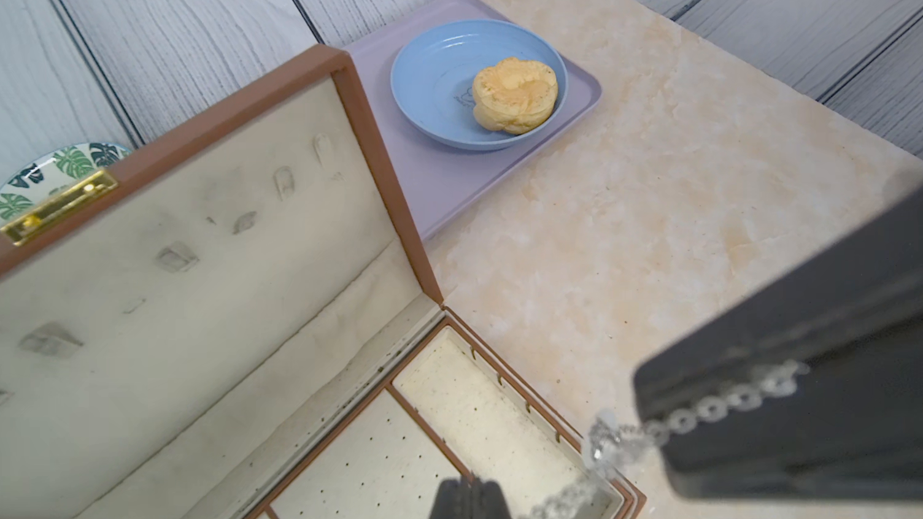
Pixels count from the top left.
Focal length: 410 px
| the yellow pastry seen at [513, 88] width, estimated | 0.087 metres |
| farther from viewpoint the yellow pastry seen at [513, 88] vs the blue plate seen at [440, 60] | The blue plate |
